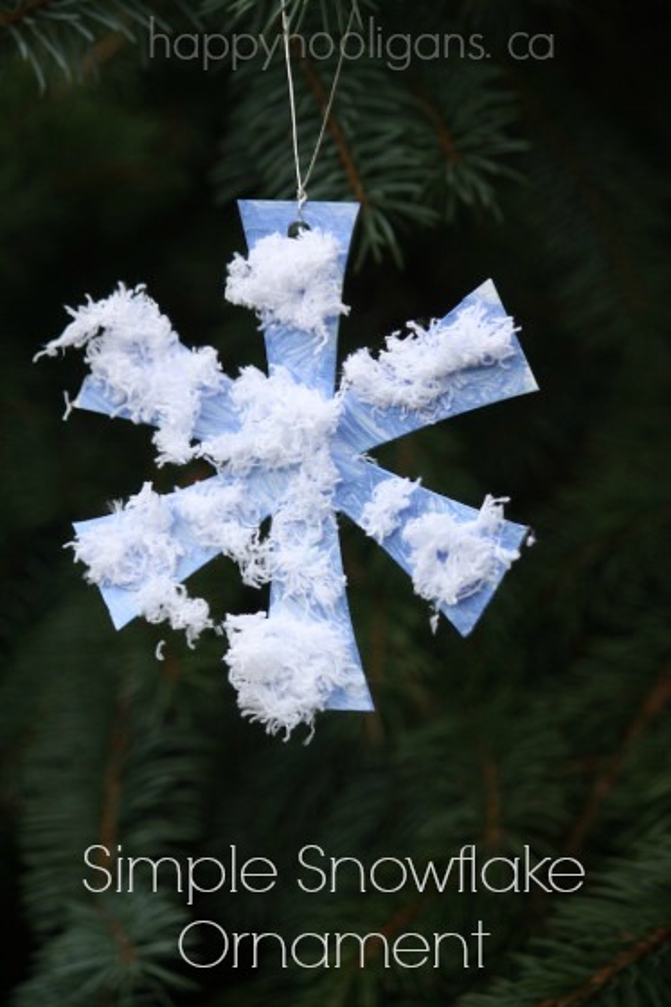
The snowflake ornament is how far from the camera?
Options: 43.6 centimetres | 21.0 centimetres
43.6 centimetres

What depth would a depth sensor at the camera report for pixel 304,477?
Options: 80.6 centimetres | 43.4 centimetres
43.4 centimetres

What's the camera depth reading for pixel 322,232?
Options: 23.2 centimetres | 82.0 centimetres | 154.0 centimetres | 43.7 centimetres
43.7 centimetres

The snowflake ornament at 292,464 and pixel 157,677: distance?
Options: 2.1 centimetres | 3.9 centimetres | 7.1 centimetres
7.1 centimetres

